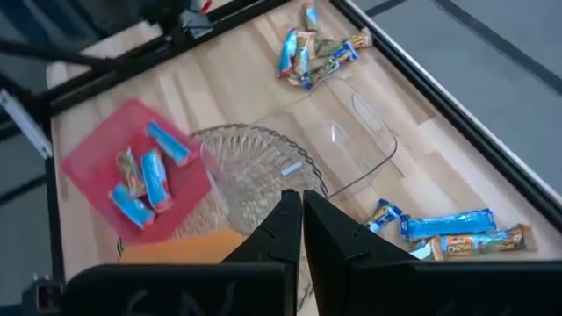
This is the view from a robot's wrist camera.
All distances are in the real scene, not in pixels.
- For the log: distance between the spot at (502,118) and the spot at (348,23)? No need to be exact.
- It comes to 1.17 m.
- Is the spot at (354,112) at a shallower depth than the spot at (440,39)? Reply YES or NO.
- YES
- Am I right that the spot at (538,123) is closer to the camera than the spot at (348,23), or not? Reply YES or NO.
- NO
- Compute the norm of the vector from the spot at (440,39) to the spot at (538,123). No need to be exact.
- It comes to 0.67 m.
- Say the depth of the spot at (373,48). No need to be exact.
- The depth is 0.60 m.
